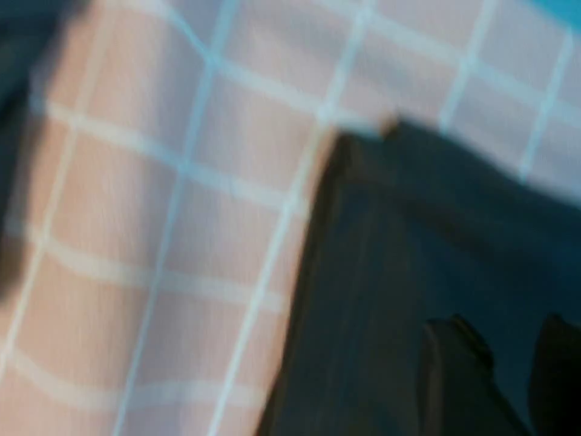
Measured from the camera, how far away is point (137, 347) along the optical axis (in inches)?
7.36

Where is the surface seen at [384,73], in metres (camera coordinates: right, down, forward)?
(0.036, -0.056, 0.212)

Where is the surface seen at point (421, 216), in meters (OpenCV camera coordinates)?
(0.053, -0.001, 0.221)

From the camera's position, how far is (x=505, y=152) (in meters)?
0.24

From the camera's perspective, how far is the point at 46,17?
0.547 feet

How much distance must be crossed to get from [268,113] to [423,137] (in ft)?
0.21

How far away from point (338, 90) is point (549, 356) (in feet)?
0.42

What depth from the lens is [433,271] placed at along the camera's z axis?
0.23 m

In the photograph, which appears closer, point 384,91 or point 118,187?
point 118,187

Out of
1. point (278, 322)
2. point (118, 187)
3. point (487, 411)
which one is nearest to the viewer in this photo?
point (487, 411)

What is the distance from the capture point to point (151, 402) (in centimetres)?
19.2

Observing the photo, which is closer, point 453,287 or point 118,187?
point 118,187

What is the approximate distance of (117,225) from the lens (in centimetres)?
17.9

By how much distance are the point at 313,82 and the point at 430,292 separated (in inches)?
3.81

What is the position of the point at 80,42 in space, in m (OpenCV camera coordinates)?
(-0.065, -0.054, 0.171)

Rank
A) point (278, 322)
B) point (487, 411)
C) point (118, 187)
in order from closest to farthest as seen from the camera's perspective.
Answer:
point (487, 411)
point (118, 187)
point (278, 322)

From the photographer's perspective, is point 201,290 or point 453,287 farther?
point 453,287

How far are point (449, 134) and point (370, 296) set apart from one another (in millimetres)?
74

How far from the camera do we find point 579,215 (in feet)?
0.84

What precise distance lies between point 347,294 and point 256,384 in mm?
49

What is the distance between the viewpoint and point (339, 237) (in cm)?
21.3

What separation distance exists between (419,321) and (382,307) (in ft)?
0.06

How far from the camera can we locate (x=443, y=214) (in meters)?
0.23
